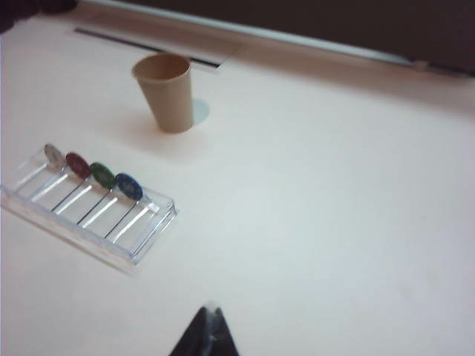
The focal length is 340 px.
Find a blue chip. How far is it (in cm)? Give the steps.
Location: (128, 186)
Edges: (117, 174), (141, 199)
Size in pixels = √((141 − 117)² + (199 − 174)²) = 35 px
Physical size ≈ 3.9 cm
Depth = focal length × physical size ÷ size in pixels = 340 × 3.9 ÷ 35 = 37.9 cm
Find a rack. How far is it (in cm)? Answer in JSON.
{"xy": [90, 211], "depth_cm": 38.9}
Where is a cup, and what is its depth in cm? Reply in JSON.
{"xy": [165, 92], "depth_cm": 42.6}
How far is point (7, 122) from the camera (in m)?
0.518
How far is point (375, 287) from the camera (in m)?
0.324
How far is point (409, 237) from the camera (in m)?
0.358
